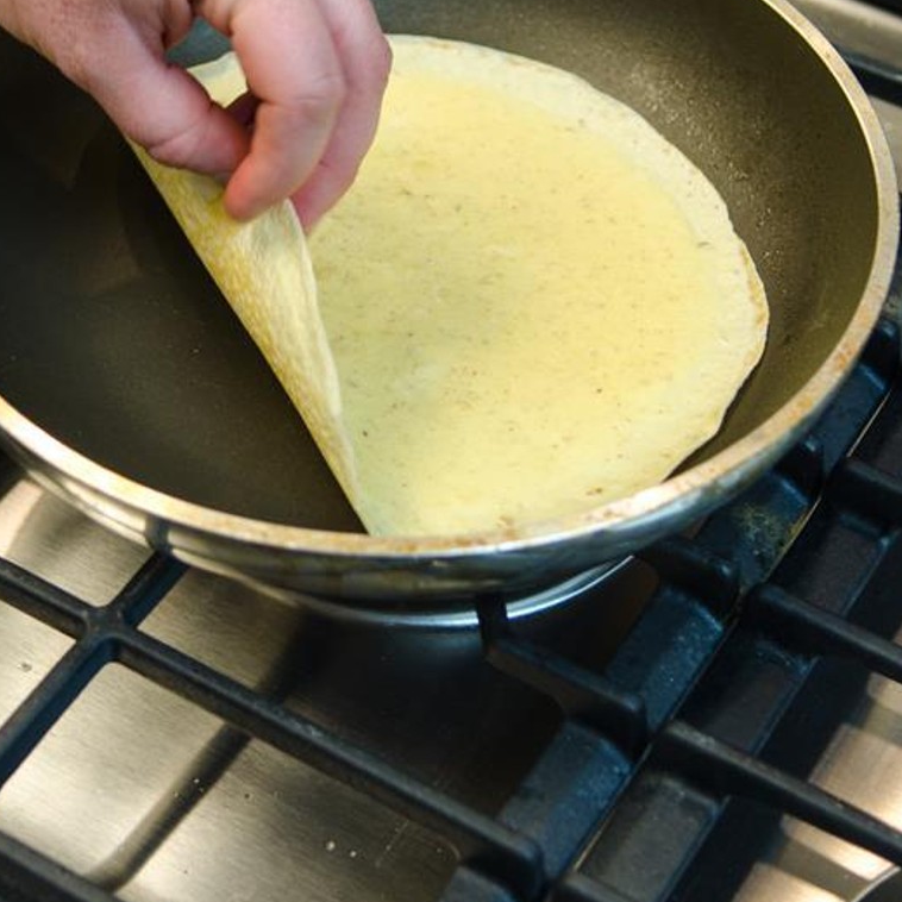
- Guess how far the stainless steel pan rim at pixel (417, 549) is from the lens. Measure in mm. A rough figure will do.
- 809 mm
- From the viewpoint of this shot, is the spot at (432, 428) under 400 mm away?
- no
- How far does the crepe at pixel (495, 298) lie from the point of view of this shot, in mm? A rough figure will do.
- 963 mm
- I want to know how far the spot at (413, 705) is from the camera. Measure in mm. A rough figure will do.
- 888 mm
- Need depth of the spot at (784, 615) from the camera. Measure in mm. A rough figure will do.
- 863 mm
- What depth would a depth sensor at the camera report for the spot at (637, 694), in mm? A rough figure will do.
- 848 mm
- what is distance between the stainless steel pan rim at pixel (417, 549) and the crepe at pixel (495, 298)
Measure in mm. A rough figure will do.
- 170 mm
